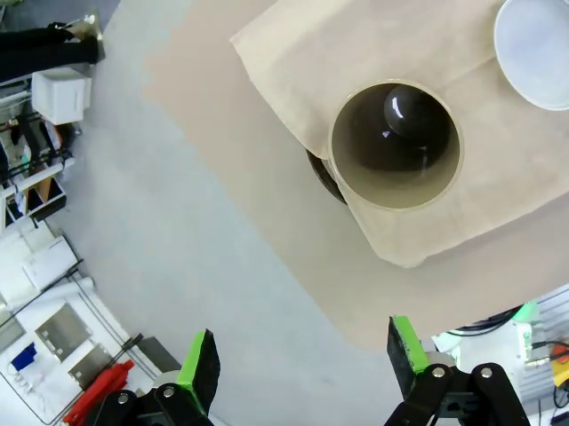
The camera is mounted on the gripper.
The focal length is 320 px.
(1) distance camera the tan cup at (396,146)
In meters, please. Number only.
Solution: 0.308
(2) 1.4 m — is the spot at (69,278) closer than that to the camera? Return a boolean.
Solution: false
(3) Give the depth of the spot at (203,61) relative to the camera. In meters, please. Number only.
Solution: 0.394
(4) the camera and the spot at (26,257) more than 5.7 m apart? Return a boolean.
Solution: false
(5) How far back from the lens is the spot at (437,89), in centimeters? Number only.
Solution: 29.2
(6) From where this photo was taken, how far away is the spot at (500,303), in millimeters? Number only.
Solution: 370
